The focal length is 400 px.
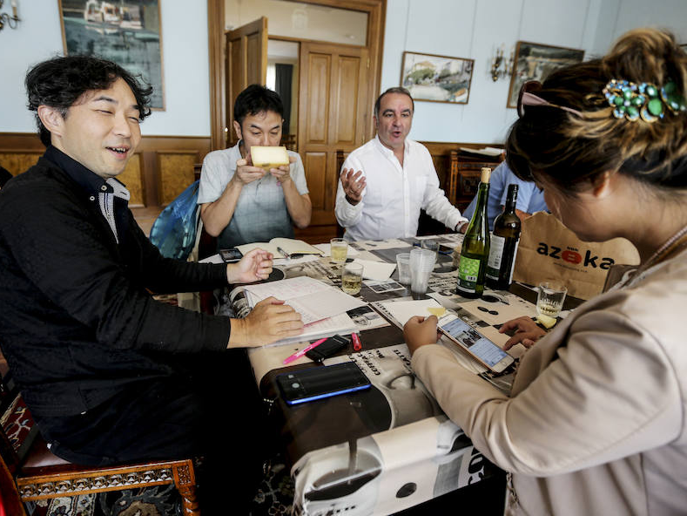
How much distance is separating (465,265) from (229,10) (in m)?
6.92

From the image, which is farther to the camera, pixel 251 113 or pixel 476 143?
pixel 476 143

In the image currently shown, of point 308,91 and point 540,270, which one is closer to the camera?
point 540,270

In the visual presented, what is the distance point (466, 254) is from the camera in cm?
134

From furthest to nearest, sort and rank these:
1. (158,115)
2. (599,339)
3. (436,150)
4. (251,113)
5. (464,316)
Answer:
(436,150) → (158,115) → (251,113) → (464,316) → (599,339)

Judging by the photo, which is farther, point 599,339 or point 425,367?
point 425,367

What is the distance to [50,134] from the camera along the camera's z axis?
3.75 ft

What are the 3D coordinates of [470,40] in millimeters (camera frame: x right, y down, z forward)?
(1637, -2809, 5269)

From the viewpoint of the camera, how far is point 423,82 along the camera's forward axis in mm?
5222

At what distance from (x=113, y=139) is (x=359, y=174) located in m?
1.21

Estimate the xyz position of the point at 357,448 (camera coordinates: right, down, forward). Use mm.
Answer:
(22, 305, 645)

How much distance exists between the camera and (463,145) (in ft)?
18.9

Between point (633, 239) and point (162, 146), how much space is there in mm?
4558

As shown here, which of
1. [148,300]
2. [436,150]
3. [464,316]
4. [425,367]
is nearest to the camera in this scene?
[425,367]

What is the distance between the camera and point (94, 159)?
1067 millimetres

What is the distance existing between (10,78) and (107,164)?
3.87 m

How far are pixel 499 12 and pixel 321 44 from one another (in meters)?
2.38

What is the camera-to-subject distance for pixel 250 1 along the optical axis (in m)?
6.05

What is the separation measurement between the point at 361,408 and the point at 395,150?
7.18 ft

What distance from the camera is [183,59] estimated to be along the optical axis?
4.15 meters

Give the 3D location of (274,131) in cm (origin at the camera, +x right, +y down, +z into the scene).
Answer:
(-37, -68, 213)

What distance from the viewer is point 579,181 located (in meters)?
0.68

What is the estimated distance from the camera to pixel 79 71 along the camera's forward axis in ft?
3.35
